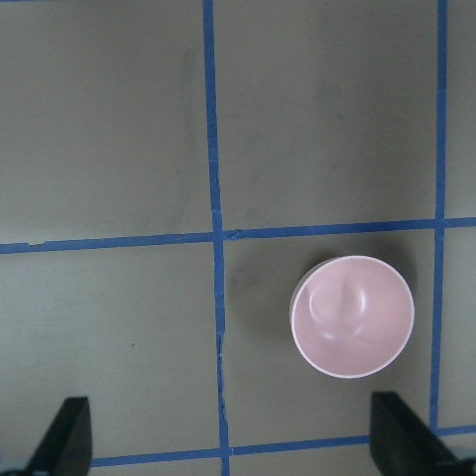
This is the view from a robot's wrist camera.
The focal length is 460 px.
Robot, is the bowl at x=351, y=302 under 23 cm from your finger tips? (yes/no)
No.
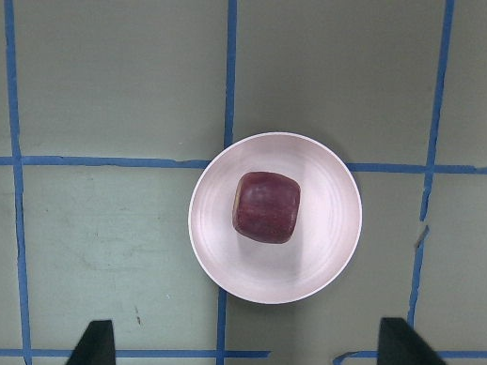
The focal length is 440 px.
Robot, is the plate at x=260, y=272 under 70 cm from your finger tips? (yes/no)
Yes.
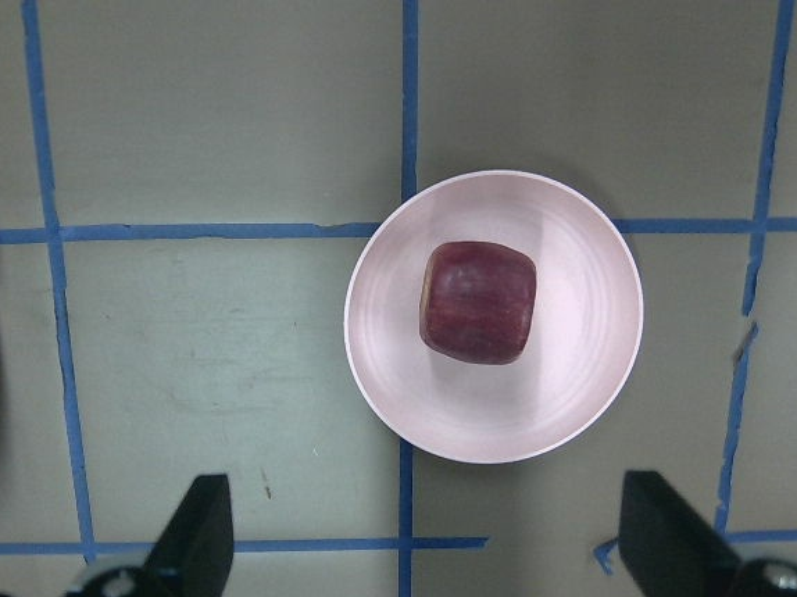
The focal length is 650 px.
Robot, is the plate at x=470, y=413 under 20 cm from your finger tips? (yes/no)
No.
